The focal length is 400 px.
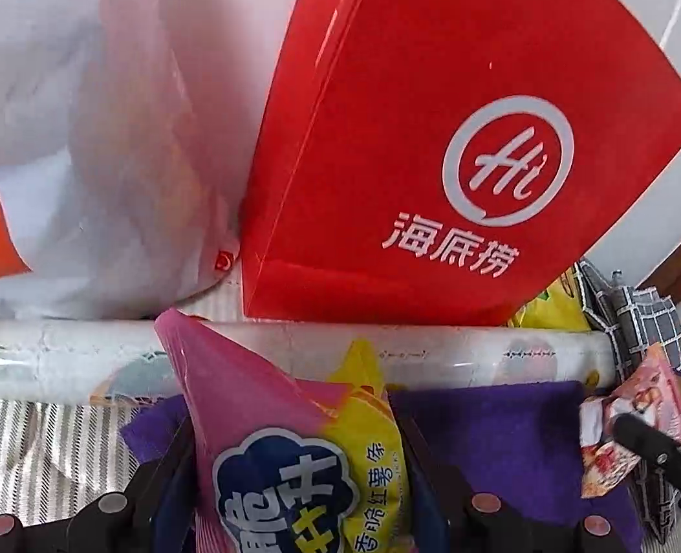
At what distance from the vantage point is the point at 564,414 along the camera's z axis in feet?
0.92

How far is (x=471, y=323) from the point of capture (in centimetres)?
30.1

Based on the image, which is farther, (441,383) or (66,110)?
(441,383)

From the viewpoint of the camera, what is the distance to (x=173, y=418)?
0.501 ft

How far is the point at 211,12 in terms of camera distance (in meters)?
0.19

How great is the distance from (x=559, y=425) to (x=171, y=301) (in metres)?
0.30

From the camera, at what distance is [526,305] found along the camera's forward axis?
0.33 meters

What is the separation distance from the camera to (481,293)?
275 millimetres

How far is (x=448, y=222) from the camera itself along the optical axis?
8.79 inches

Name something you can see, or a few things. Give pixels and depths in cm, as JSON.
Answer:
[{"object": "red bag", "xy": [434, 134], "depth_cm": 17.9}, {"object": "magenta packet", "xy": [300, 475], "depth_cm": 7.6}]

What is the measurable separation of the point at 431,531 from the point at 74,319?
0.585 ft

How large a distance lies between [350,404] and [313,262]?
14.5 centimetres

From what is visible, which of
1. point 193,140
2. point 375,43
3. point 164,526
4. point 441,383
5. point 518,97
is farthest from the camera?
point 441,383

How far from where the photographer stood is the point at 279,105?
8.44 inches

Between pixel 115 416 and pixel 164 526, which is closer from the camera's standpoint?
pixel 164 526

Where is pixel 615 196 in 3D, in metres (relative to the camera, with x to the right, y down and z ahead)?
(0.185, -0.059, 0.217)

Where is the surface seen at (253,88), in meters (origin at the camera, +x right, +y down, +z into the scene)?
(-0.054, -0.128, 0.241)

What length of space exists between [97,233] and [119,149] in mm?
38
